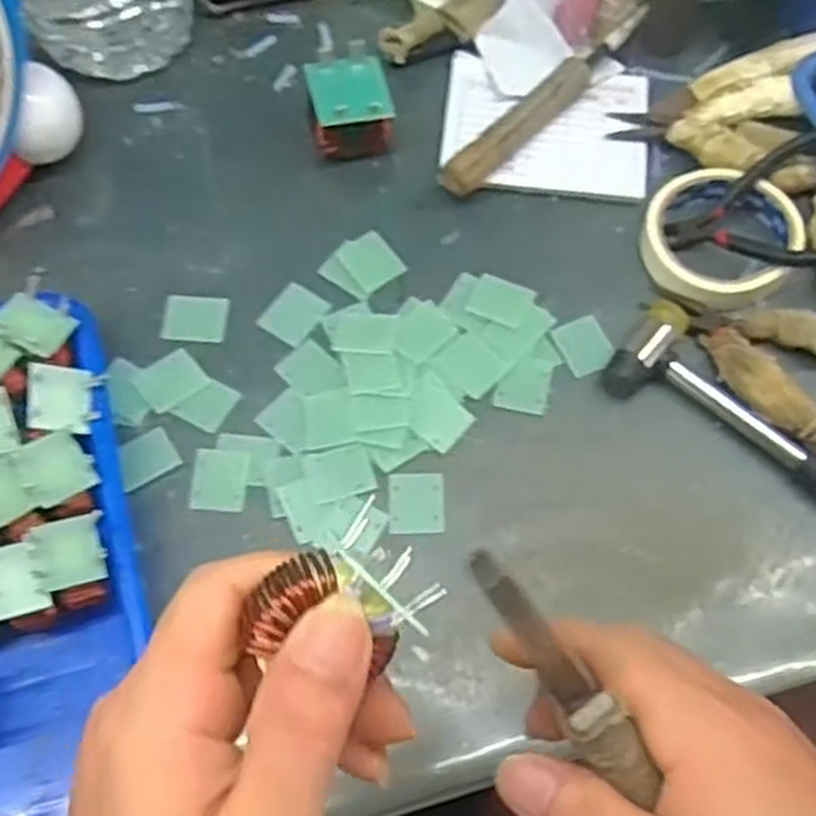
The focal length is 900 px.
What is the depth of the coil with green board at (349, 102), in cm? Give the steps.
Endpoints: (349, 57), (349, 161)
Physical span ≈ 6.4 cm
Apparent span = 161 − 57 = 104 px
Distance from the camera = focal length × physical span / apparent span = 900 × 6.4 / 104 = 55.4 cm
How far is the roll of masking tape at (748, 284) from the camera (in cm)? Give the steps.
Endpoints: (638, 239), (806, 239)
Physical span ≈ 10.2 cm
Apparent span = 806 − 638 = 168 px
Distance from the camera = focal length × physical span / apparent span = 900 × 10.2 / 168 = 54.6 cm
